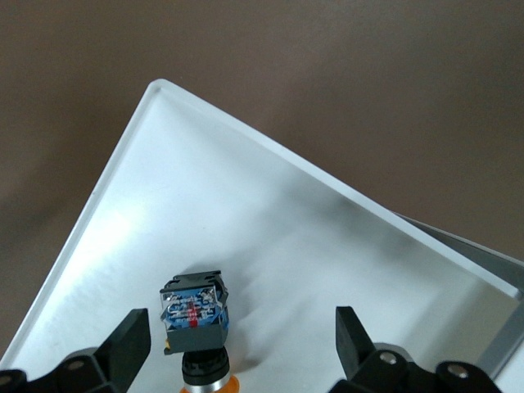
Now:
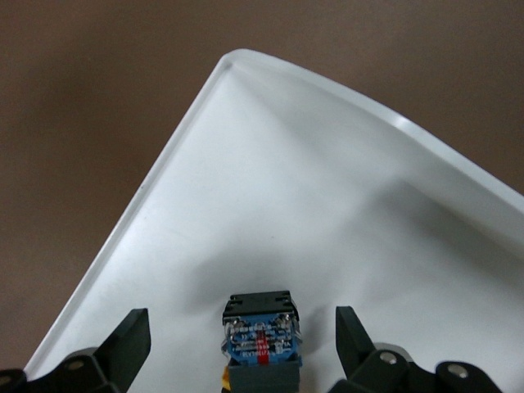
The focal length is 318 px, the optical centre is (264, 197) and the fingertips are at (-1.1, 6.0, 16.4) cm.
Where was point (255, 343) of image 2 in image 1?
[186, 312]
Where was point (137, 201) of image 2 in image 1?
[92, 203]
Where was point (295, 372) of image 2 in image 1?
[219, 332]
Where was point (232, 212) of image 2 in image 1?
[170, 208]
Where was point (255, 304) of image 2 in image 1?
[188, 282]
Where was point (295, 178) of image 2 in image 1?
[220, 180]
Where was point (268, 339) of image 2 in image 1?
[195, 308]
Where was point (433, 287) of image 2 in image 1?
[335, 262]
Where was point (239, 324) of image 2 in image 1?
[173, 298]
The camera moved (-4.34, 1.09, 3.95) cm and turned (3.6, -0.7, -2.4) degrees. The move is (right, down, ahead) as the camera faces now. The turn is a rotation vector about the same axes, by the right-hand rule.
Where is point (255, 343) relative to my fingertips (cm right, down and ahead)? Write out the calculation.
Same point in image 1: (186, 312)
Lens distortion: small
With the camera's turn undone = (186, 312) rotated by (-3.6, 0.7, 2.4) degrees = (183, 331)
Shift in x = 183 − 255 = -72 px
Pixels from centre = 183 − 264 = -81 px
Depth = (focal length × move right − pixels from centre × move ahead) ÷ shift = (318 × (-4.34) − (-81) × 3.95) ÷ (-72) = (-1380.12 − (-319.95)) ÷ (-72) = -1060.17 ÷ (-72) = 14.7 cm
Right of the camera = (x − centre x) × depth ÷ focal length = (255 − 264) × 14.7 ÷ 318 = -0.4 cm
Down from the camera = (y − centre y) × depth ÷ focal length = (343 − 197) × 14.7 ÷ 318 = 6.7 cm
Offset = (right, down, depth) − fingertips = (-0.4, 6.7, 14.7) − (-1.1, 6.0, 16.4) = (0.7, 0.7, -1.7) cm
Between the fingers? yes
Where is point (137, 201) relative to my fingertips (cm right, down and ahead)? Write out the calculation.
Same point in image 1: (92, 203)
Lens distortion: small
With the camera's turn undone = (92, 203) rotated by (-3.6, 0.7, 2.4) degrees = (96, 216)
Shift in x = 96 − 137 = -41 px
Pixels from centre = 96 − 264 = -168 px
Depth = (focal length × move right − pixels from centre × move ahead) ÷ shift = (318 × (-4.34) − (-168) × 3.95) ÷ (-41) = (-1380.12 − (-663.6)) ÷ (-41) = -716.52 ÷ (-41) = 17.5 cm
Right of the camera = (x − centre x) × depth ÷ focal length = (137 − 264) × 17.5 ÷ 318 = -7.0 cm
Down from the camera = (y − centre y) × depth ÷ focal length = (201 − 197) × 17.5 ÷ 318 = 0.2 cm
Offset = (right, down, depth) − fingertips = (-7.0, 0.2, 17.5) − (-1.1, 6.0, 16.4) = (-5.9, -5.8, 1.1) cm
Between the fingers? no
